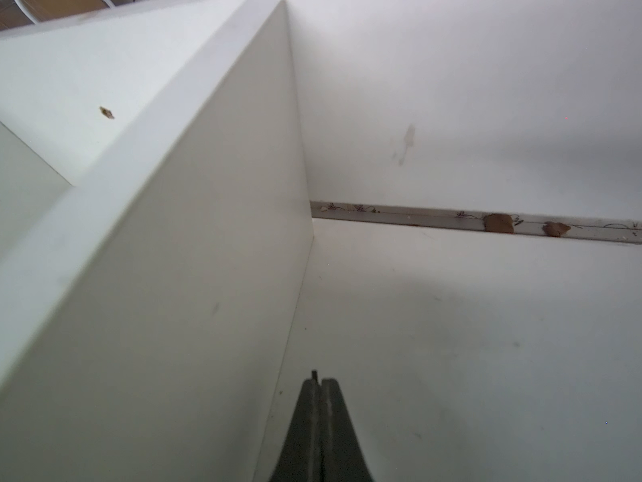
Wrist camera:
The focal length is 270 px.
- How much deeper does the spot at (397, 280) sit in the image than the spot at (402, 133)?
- 0.037 metres
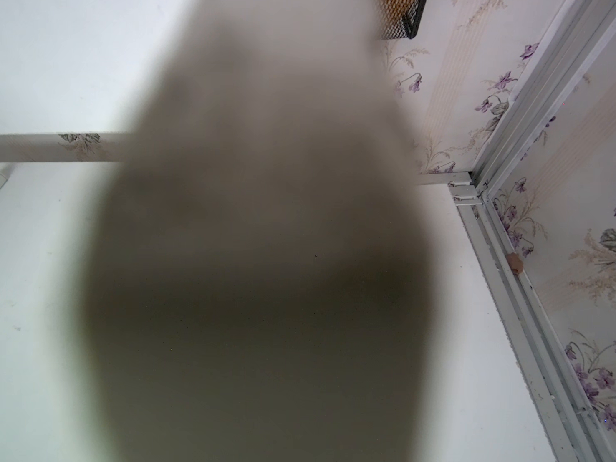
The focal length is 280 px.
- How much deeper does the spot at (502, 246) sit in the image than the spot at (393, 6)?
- 0.226 metres
